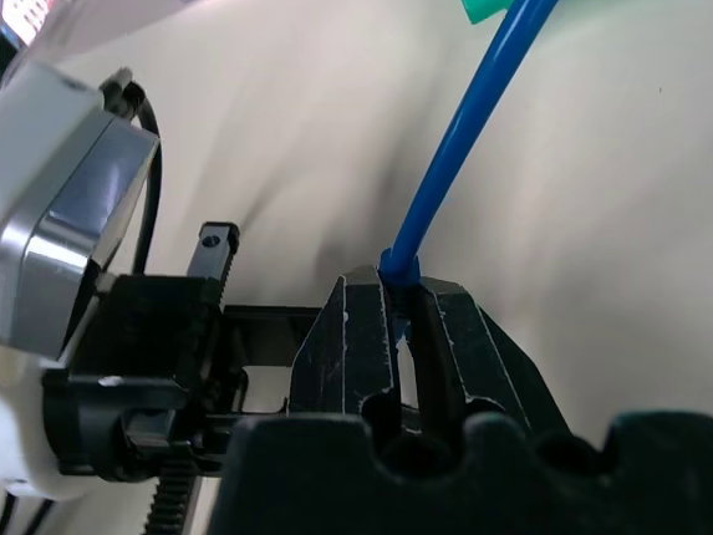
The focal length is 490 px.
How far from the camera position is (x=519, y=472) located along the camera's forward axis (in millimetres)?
52

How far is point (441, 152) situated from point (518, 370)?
1.43 inches

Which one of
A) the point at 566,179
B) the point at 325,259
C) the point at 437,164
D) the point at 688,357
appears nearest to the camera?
the point at 437,164

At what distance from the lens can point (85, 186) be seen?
0.083 m

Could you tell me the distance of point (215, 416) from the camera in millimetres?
122

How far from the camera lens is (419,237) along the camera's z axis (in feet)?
0.303

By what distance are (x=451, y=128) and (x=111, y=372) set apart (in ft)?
0.277

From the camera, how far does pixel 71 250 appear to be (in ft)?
0.260

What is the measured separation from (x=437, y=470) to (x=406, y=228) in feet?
0.148

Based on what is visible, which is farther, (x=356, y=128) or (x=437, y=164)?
(x=356, y=128)

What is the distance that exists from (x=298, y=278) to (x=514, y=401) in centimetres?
13.3

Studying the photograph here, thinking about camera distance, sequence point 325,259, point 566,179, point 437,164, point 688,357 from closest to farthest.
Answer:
point 437,164
point 688,357
point 566,179
point 325,259

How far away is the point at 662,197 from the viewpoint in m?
0.129

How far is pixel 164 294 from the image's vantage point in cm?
12.2

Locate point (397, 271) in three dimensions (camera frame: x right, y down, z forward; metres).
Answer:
(0.008, 0.001, 0.101)

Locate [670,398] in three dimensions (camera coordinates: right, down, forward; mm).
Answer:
(72, 30, 111)

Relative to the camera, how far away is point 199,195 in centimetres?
24.5

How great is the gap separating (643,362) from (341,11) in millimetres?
210

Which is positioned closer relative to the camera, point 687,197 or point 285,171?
point 687,197

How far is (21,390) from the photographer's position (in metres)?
0.102

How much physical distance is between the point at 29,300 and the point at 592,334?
124 millimetres

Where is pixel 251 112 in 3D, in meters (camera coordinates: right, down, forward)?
(-0.053, -0.079, 0.251)

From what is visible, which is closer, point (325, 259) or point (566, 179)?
point (566, 179)
